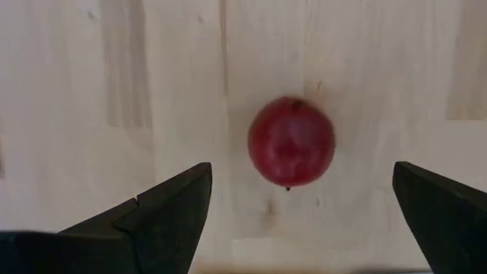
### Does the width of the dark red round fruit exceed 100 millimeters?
Nope.

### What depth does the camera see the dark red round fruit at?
About 144 millimeters.

